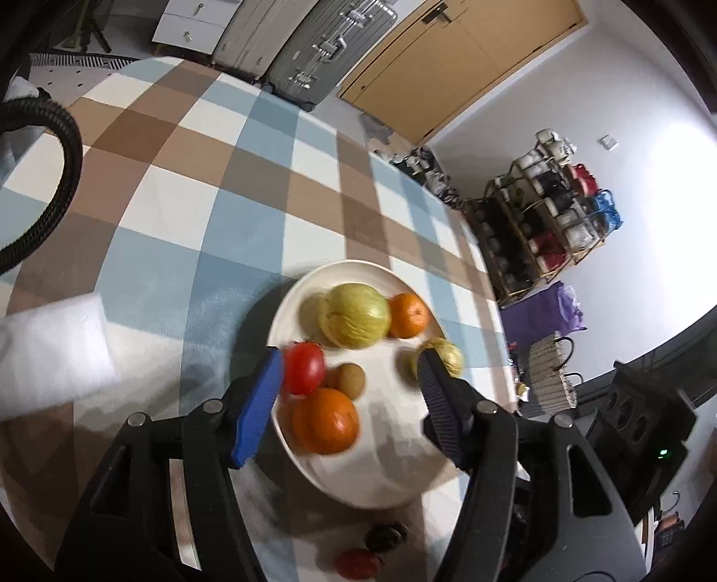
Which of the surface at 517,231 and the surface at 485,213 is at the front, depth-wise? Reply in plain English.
Closer: the surface at 517,231
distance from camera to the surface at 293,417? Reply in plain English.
Estimated at 14 cm.
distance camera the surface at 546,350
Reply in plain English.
Approximately 90 cm.
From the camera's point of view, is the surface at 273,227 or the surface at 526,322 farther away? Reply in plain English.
The surface at 526,322 lies farther out.
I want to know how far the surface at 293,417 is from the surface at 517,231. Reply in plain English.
About 155 cm, straight-line.
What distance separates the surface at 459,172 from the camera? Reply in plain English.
That's 195 cm.
